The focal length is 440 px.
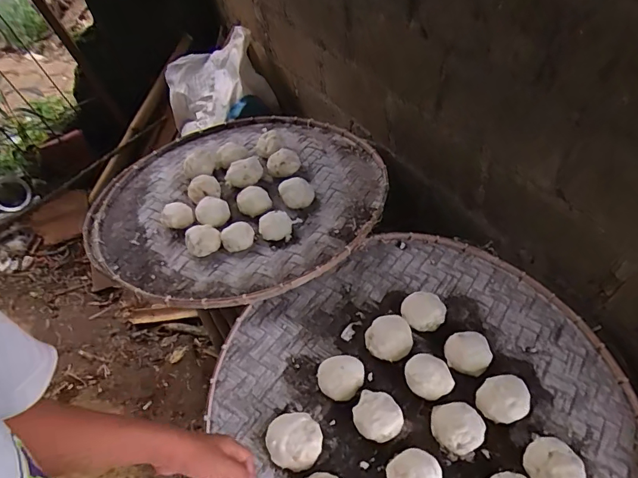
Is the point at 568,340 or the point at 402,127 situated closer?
the point at 568,340

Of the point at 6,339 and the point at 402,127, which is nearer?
the point at 6,339

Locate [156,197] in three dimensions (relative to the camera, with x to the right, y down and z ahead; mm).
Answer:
(-405, -104, 1087)

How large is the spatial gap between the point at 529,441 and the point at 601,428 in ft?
0.444

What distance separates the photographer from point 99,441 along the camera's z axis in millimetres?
482

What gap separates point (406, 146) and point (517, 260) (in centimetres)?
40.8

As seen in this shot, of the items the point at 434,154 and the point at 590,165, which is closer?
the point at 590,165

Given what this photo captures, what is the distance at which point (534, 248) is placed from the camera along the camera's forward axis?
94.2 cm

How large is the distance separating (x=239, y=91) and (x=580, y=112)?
108.7 centimetres

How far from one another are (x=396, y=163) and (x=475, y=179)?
302 mm

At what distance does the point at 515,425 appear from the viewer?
718 millimetres

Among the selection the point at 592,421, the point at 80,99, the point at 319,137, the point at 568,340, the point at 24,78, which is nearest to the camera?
the point at 592,421

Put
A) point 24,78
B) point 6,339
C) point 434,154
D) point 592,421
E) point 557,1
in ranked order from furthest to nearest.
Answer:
point 24,78 > point 434,154 > point 592,421 > point 557,1 > point 6,339

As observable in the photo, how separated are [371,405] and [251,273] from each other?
0.358 m

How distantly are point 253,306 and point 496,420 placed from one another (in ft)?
1.537

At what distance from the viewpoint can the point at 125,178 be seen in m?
1.159

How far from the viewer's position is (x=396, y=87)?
1.059 metres

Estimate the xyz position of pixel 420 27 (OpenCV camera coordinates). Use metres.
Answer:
(0.206, -0.431, 0.889)

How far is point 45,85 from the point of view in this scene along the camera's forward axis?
221.2 centimetres

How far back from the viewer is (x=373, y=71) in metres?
1.125

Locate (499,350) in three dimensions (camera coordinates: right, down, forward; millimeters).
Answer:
(336, 208, 814)

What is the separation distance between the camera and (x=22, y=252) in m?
1.679

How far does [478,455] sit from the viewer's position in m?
0.691
